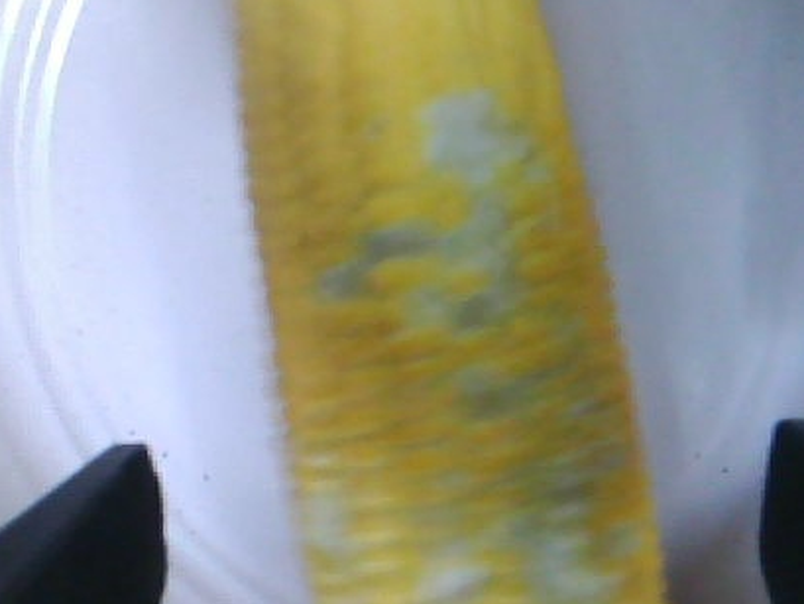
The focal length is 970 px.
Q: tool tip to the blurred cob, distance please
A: About 3.7cm.
